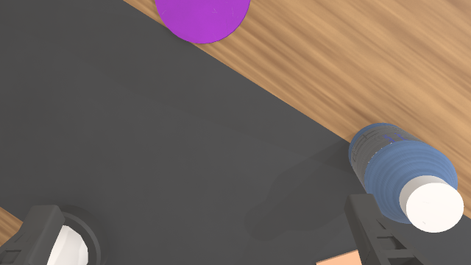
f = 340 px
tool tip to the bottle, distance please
0.151 m
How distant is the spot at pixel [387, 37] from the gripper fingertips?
0.255 m
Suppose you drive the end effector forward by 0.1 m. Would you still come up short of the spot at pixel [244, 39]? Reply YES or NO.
YES
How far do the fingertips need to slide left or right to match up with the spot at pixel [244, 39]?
0.025 m to the right
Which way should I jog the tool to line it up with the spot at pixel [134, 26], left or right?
Left
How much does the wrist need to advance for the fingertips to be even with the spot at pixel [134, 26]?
0.252 m
